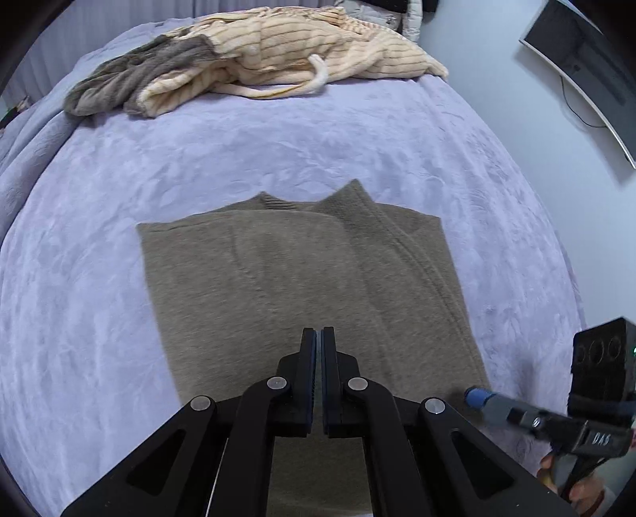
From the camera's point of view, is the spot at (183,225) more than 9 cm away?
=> Yes.
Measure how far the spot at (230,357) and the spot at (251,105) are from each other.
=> 32.6 cm.
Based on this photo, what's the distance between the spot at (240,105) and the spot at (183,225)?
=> 21.4 cm.
